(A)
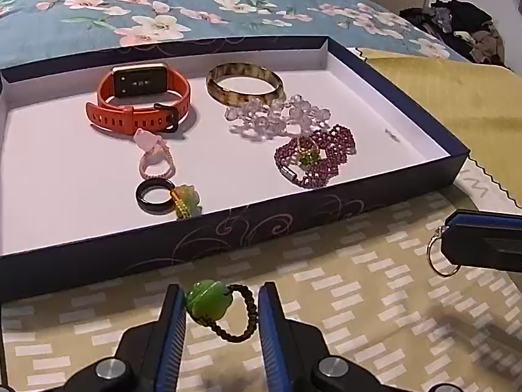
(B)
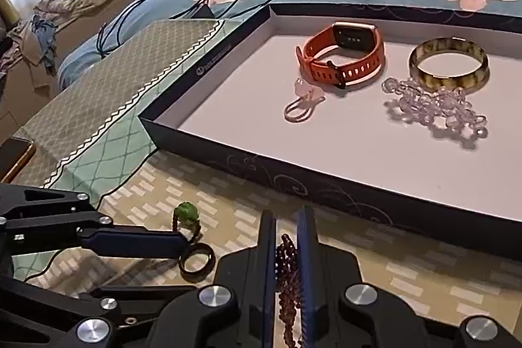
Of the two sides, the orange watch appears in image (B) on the right.
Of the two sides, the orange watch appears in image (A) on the left.
